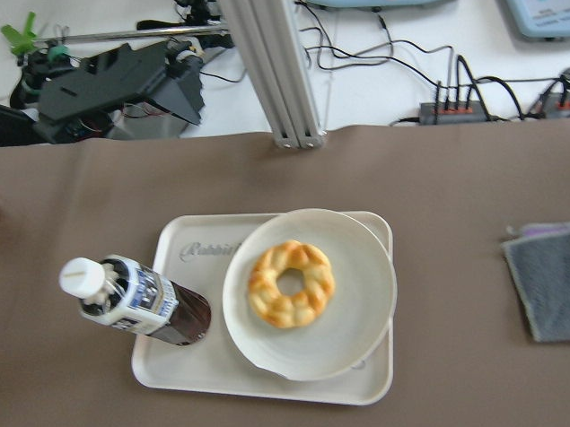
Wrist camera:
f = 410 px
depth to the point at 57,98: 72.9cm
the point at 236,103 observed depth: 79.8cm
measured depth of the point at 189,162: 62.5cm
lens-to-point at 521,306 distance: 43.7cm
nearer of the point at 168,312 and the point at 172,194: the point at 168,312
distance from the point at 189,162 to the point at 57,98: 30.4cm
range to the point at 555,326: 41.4cm
